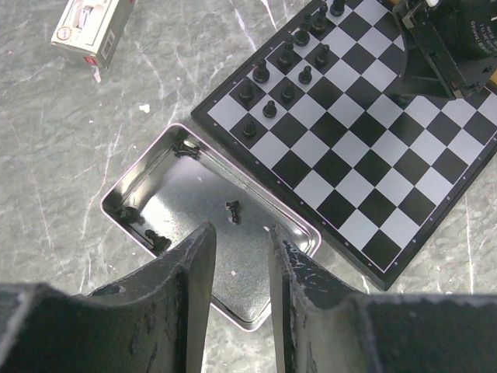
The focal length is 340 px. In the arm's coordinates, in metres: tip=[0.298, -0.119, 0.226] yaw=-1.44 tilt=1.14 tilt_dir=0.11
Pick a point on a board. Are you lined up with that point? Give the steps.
Board: at (369, 159)
Where the gripper would land, going straight down: (240, 254)
Gap right in the image ≈ 0.141 m
Gap up in the image ≈ 0.105 m
Image right, in the arm's axes = (cos(yaw), sin(yaw)) = (cos(-1.44), sin(-1.44)) = (0.130, -0.991)
Image up, in the arm's axes = (-sin(yaw), cos(yaw)) = (0.991, 0.130)
Move = gap right · image right + gap up · image up = 0.141 · (0.130, -0.991) + 0.105 · (0.991, 0.130) = (0.122, -0.126) m
Goal = tip + move = (0.298, -0.119) + (0.122, -0.126) = (0.420, -0.245) m
Length of the move = √(0.122² + (-0.126)²) = 0.175 m
Lined up (within 0.02 m)? 0.175 ≥ 0.02, so no
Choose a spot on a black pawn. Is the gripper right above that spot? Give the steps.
Black pawn: at (269, 109)
Where the gripper would land, going straight down: (240, 254)
Gap right in the image ≈ 0.029 m
Gap up in the image ≈ 0.158 m
Image right, in the arm's axes = (cos(yaw), sin(yaw)) = (cos(-1.44), sin(-1.44)) = (0.130, -0.991)
Image up, in the arm's axes = (-sin(yaw), cos(yaw)) = (0.991, 0.130)
Move = gap right · image right + gap up · image up = 0.029 · (0.130, -0.991) + 0.158 · (0.991, 0.130) = (0.160, -0.008) m
Goal = tip + move = (0.298, -0.119) + (0.160, -0.008) = (0.458, -0.127) m
Length of the move = √(0.160² + (-0.008)²) = 0.160 m
Lined up (within 0.02 m)? 0.160 ≥ 0.02, so no
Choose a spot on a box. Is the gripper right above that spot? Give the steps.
Box: at (88, 33)
Where the gripper would land, going straight down: (240, 254)
Gap right in the image ≈ -0.175 m
Gap up in the image ≈ 0.239 m
Image right, in the arm's axes = (cos(yaw), sin(yaw)) = (cos(-1.44), sin(-1.44)) = (0.130, -0.991)
Image up, in the arm's axes = (-sin(yaw), cos(yaw)) = (0.991, 0.130)
Move = gap right · image right + gap up · image up = -0.175 · (0.130, -0.991) + 0.239 · (0.991, 0.130) = (0.214, 0.204) m
Goal = tip + move = (0.298, -0.119) + (0.214, 0.204) = (0.512, 0.085) m
Length of the move = √(0.214² + 0.204²) = 0.296 m
Lined up (within 0.02 m)? 0.296 ≥ 0.02, so no
